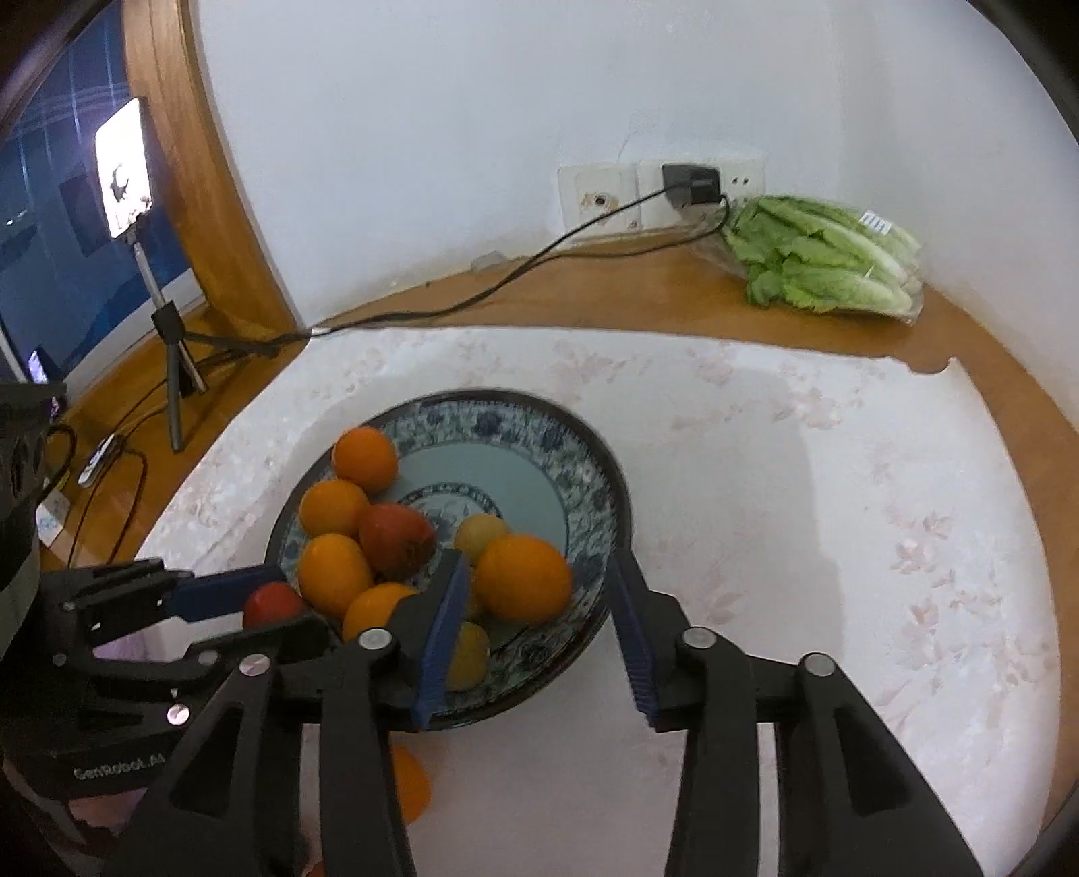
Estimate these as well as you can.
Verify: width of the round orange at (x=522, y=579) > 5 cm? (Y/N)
N

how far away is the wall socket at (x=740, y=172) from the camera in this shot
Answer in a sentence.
The wall socket at (x=740, y=172) lies at roughly 37.8 cm from the camera.

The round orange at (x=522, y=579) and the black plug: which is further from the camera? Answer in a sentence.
Given the round orange at (x=522, y=579) and the black plug, the farther one from the lens is the black plug.

